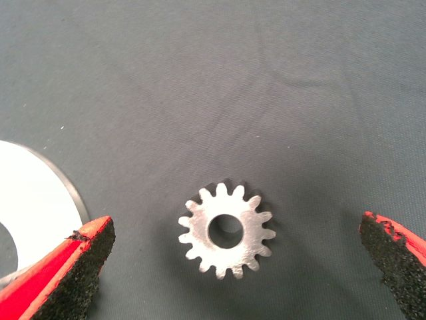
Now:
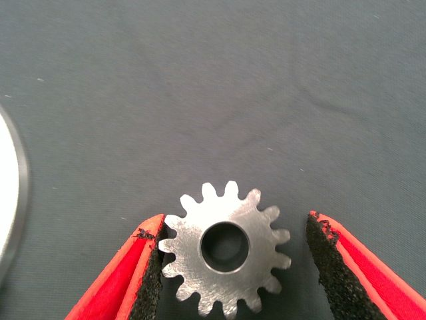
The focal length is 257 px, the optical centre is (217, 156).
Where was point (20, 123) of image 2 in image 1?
[62, 166]
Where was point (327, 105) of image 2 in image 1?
[300, 82]
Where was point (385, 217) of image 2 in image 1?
[366, 168]
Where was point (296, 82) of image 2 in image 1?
[268, 69]
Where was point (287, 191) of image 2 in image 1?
[280, 167]
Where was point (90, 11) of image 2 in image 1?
[78, 56]
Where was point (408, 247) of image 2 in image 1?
[389, 189]
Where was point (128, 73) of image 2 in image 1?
[126, 102]
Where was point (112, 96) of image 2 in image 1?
[120, 126]
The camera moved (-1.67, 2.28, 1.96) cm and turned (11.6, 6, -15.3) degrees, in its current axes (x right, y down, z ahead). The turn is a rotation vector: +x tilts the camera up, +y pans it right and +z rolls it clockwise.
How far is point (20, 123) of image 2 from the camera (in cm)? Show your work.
Match in image 1: (62, 166)
Lens distortion: small
Corrected for the turn = (62, 166) rotated by (-11.6, -6, 15.3) degrees = (17, 172)
Parallax in y = 172 - 123 = 49 px
Pixels from centre = 172 - 156 = 16 px
Depth = (focal length * move down - pixels from centre * move ahead) / parallax = (257 * 2.28 - 16 * 1.96) / 49 = (585.96 - 31.36) / 49 = 554.6 / 49 = 11.3 cm
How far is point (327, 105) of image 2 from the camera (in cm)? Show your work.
Match in image 1: (300, 82)
Lens distortion: small
Corrected for the turn = (300, 82) rotated by (-11.6, -6, 15.3) degrees = (278, 156)
Parallax in y = 156 - 105 = 51 px
Pixels from centre = 156 - 156 = 0 px
Depth = (focal length * move down - pixels from centre * move ahead) / parallax = (257 * 2.28 - 0 * 1.96) / 51 = (585.96 - 0) / 51 = 585.96 / 51 = 11.5 cm
